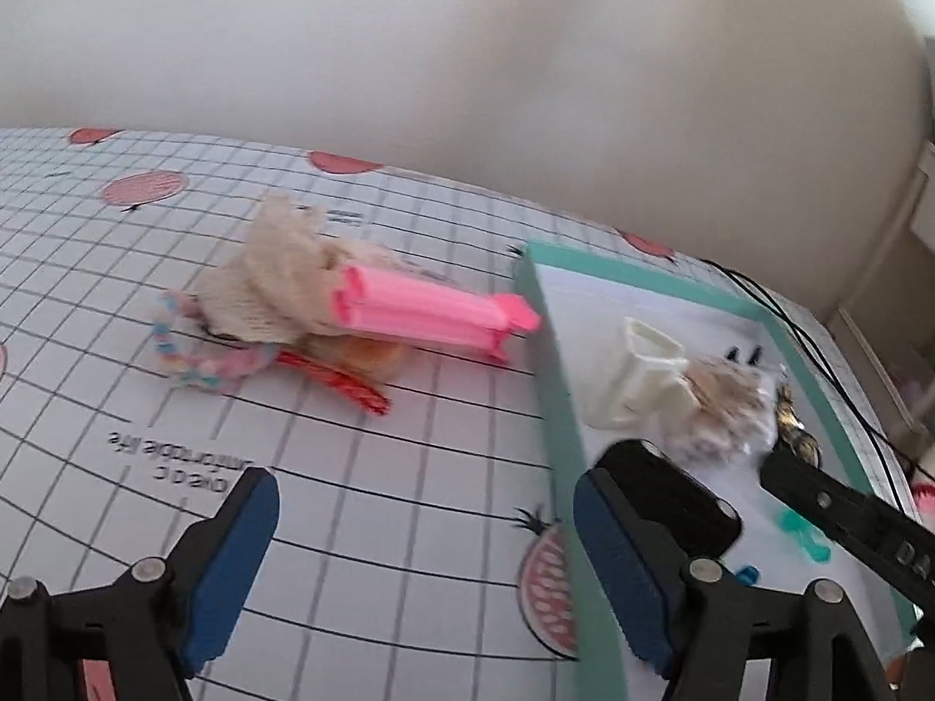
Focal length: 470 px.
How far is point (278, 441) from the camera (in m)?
0.186
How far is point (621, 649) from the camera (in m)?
0.122
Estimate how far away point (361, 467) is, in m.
0.185
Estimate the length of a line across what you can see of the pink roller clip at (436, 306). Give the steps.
True size ≈ 2.5 cm
Edges: (429, 342), (441, 284)
Size in pixels = sqrt((441 - 429)^2 + (342 - 284)^2) = 59 px
